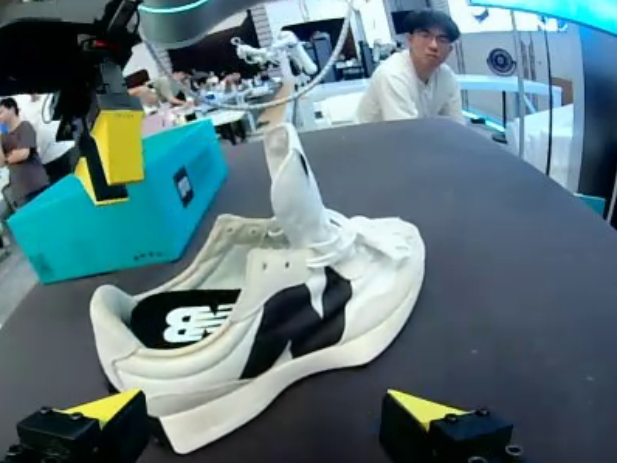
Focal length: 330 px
Point (48, 276) lies at roughly 43.1 cm from the camera.
From the lens, point (39, 223) is about 38.0 cm away.
Point (244, 389) is at a depth of 19.3 cm.
The distance from the camera to point (369, 438) comes out to 18.2 cm.
The estimated depth of point (188, 344) from the camera is 18.5 cm.
Compared with point (216, 454), point (386, 79) is farther from the lens by 95.6 cm.
